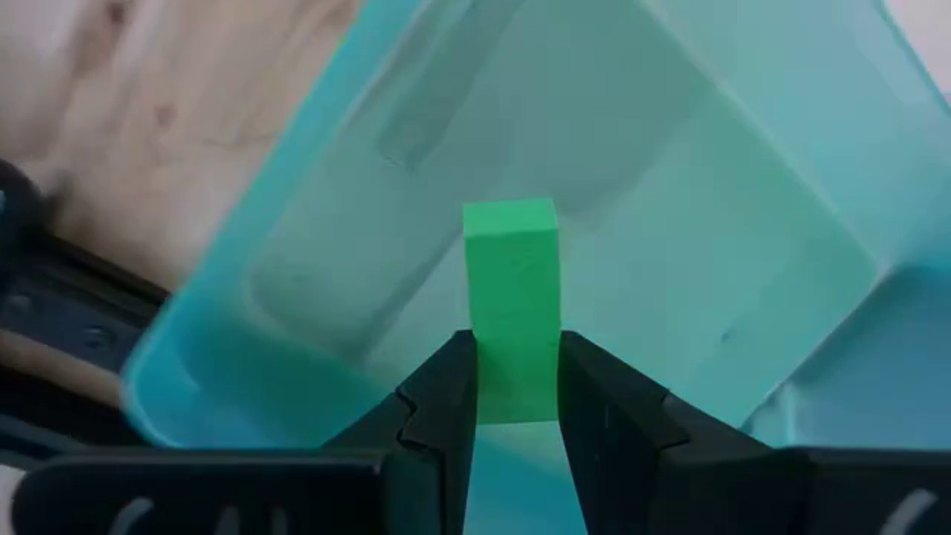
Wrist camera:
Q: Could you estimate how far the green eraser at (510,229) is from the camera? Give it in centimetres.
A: roughly 9.3 centimetres
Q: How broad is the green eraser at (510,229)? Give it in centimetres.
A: roughly 1.8 centimetres
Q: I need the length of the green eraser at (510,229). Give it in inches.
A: roughly 1.9 inches
